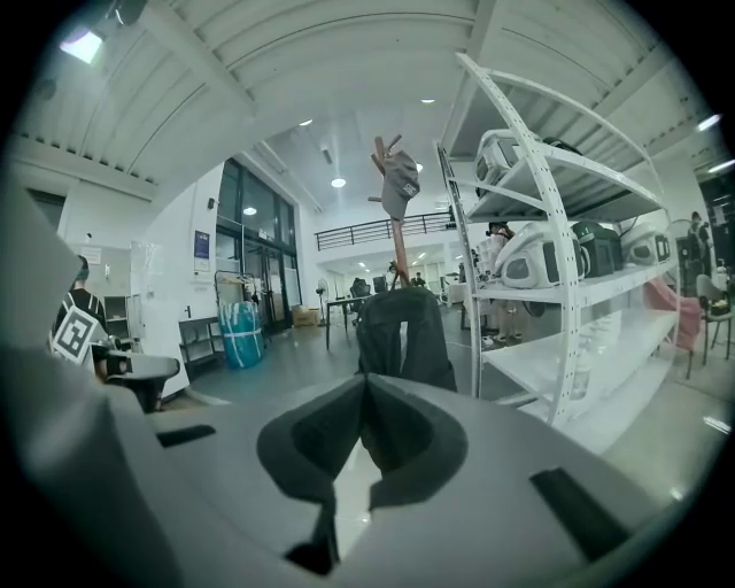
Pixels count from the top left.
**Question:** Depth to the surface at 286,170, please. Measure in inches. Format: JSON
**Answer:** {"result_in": 162.7}

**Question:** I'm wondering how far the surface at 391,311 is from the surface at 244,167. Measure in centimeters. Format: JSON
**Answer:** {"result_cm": 553.7}

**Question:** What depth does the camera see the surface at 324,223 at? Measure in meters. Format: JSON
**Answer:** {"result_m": 6.088}

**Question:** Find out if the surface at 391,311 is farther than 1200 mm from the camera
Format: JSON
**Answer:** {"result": false}

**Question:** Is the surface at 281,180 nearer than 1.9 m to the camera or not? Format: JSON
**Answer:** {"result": false}

